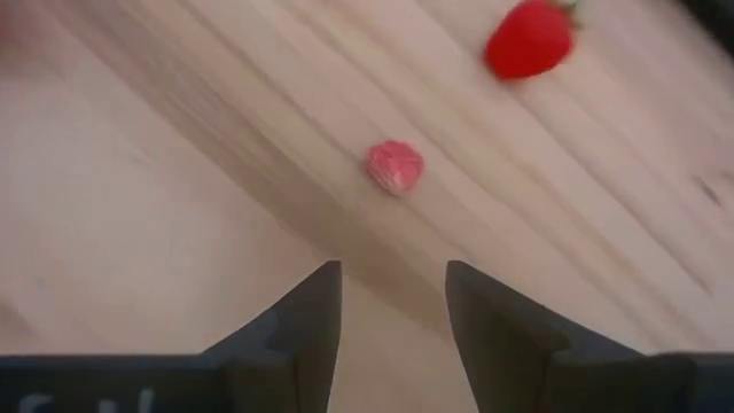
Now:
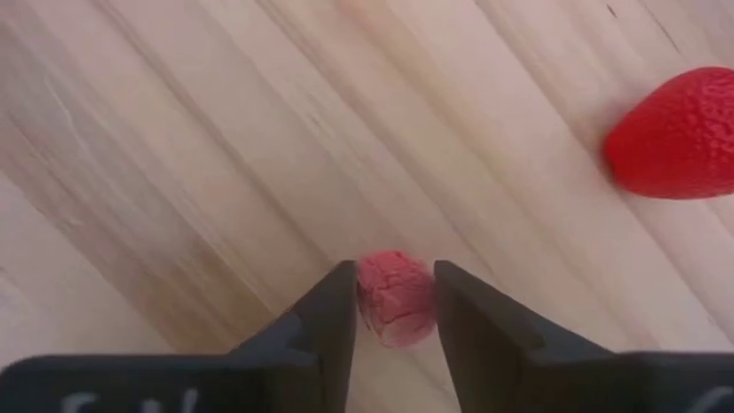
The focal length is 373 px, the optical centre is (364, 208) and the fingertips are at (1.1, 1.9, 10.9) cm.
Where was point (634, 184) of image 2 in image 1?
[505, 72]
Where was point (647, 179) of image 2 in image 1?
[510, 67]
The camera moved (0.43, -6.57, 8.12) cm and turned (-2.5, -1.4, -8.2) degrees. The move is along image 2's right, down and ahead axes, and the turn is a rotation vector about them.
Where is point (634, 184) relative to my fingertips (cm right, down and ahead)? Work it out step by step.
Match in image 1: (505, 72)
Lens distortion: small
Corrected for the turn = (505, 72) rotated by (2.5, 1.4, 8.2) degrees = (538, 75)
Disparity in y = 75 − 184 = -109 px
Pixels from centre = 75 − 208 = -133 px
Depth = (focal length × move down − pixels from centre × move ahead) / disparity = (373 × (-6.57) − (-133) × 8.12) / (-109) = (-2450.61 − (-1079.96)) / (-109) = -1370.65 / (-109) = 12.6 cm
Right of the camera ≈ 9.3 cm
Down from the camera ≈ -0.8 cm
Offset = (right, down, depth) − fingertips = (9.3, -0.8, 12.6) − (1.1, 1.9, 10.9) = (8.2, -2.7, 1.7) cm
Is that point where the fingertips would close? no
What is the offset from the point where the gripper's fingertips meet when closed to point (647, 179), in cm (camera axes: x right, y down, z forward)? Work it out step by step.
Match in image 1: (510, 67)
Lens distortion: small
Corrected for the turn = (510, 67) rotated by (2.5, 1.4, 8.2) degrees = (544, 70)
Disparity in y = 70 − 179 = -109 px
Pixels from centre = 70 − 208 = -138 px
Depth = (focal length × move down − pixels from centre × move ahead) / disparity = (373 × (-6.57) − (-138) × 8.12) / (-109) = (-2450.61 − (-1120.56)) / (-109) = -1330.05 / (-109) = 12.2 cm
Right of the camera ≈ 9.4 cm
Down from the camera ≈ -0.9 cm
Offset = (right, down, depth) − fingertips = (9.4, -0.9, 12.2) − (1.1, 1.9, 10.9) = (8.3, -2.8, 1.3) cm
Is that point where the fingertips would close? no
